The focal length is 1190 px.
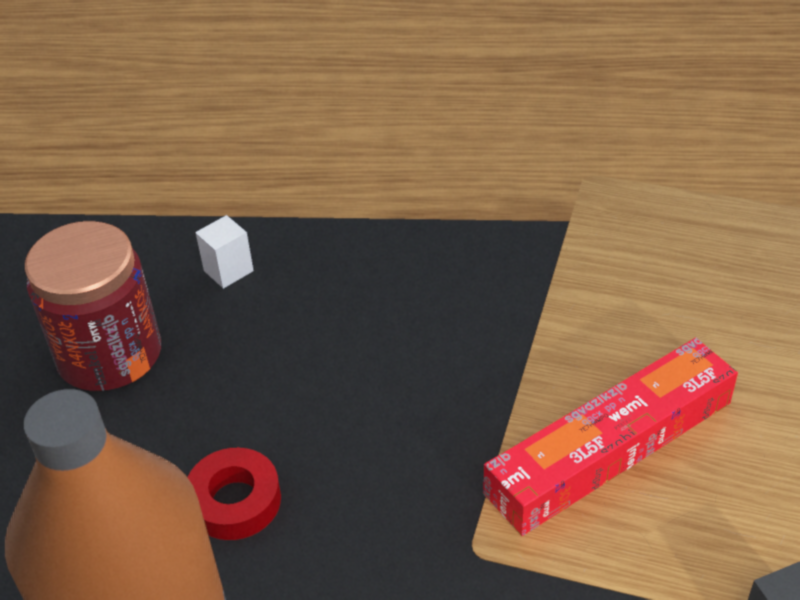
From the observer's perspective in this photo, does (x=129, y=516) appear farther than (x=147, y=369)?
No

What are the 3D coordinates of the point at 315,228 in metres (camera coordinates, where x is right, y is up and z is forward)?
(-0.073, 0.062, 1.025)

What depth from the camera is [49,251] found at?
856 millimetres

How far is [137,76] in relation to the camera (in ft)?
8.622

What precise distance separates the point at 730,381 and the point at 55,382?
19.88 inches

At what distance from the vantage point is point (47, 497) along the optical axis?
0.495 m

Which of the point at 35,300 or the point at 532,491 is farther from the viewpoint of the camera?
the point at 35,300

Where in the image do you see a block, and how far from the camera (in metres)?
(224, 251), 0.955 metres

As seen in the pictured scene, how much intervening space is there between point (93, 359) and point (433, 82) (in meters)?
1.797

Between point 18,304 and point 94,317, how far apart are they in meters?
0.162

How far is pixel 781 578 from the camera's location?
0.716 meters

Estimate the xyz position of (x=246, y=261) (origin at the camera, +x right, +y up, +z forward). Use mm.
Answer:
(-127, 32, 979)

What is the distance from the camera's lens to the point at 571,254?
3.243 feet

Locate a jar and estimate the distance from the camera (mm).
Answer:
(93, 305), 840 mm

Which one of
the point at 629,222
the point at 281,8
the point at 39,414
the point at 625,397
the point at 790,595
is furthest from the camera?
the point at 281,8

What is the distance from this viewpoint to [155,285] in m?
0.983

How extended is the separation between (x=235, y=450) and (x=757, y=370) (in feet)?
1.286

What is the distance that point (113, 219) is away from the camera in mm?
1044

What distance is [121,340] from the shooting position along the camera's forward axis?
870 mm
